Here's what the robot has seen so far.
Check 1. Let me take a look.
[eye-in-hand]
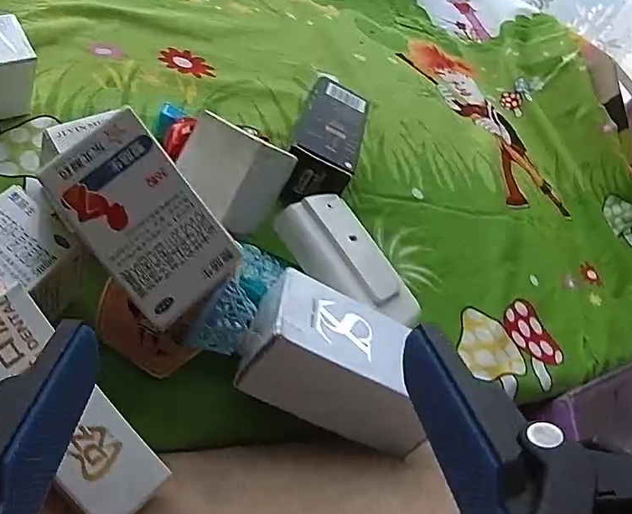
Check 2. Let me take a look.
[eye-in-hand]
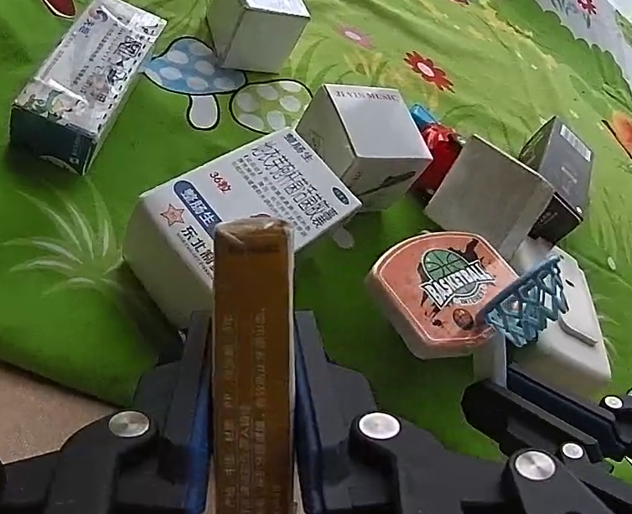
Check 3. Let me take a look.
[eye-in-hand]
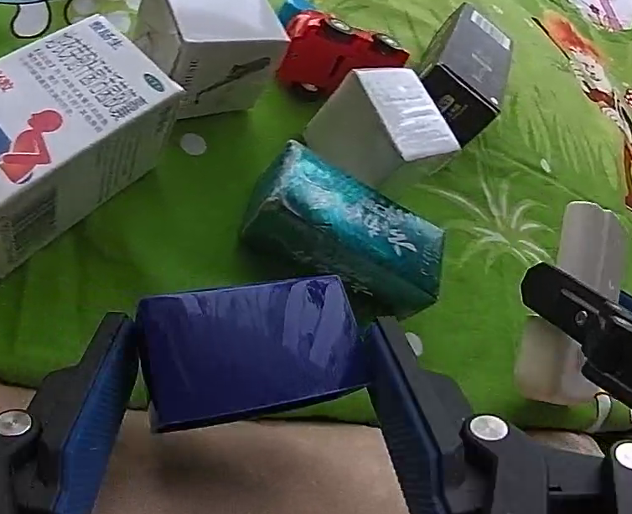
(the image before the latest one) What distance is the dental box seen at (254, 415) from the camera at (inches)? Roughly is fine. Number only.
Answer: 3
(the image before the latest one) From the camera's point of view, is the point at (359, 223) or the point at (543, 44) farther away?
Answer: point at (543, 44)
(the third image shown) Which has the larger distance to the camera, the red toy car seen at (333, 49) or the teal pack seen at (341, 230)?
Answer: red toy car
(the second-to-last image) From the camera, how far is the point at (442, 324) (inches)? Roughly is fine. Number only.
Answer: 6
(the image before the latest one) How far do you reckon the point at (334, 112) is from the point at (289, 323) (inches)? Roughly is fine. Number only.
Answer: 5
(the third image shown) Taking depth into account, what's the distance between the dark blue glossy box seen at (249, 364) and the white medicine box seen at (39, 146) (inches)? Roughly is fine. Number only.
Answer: 3
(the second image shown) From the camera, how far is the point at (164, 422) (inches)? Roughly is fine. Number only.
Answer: 3
